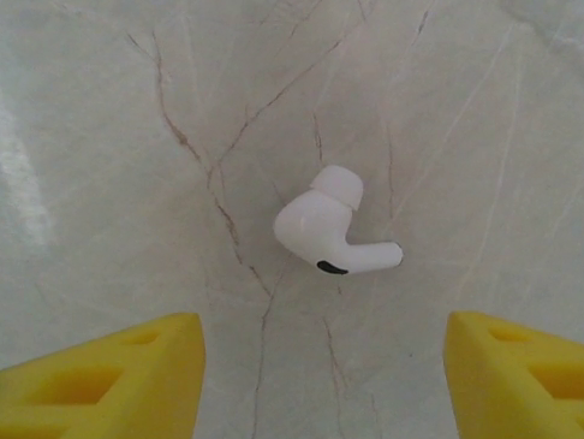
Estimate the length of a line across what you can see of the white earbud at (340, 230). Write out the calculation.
True span ≈ 2.6 cm
Endpoints: (303, 193), (378, 269)
Span in pixels = sqrt((378 - 303)^2 + (269 - 193)^2) = 107 px
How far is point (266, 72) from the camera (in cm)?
10.6
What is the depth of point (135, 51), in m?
0.10
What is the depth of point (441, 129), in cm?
11.4
